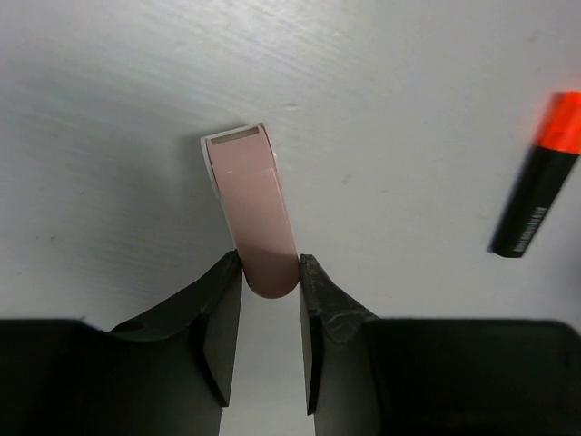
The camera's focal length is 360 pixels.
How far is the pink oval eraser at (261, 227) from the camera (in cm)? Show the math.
Real span ≈ 6.9 cm
Edges: (234, 132), (281, 296)
Span in pixels = √((281 - 234)² + (296 - 132)²) = 171 px
Depth = focal length · real span / span in pixels = 360 · 6.9 / 171 = 14.5 cm
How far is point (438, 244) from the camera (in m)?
0.226
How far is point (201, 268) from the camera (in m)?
0.187
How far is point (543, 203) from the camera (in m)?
0.217
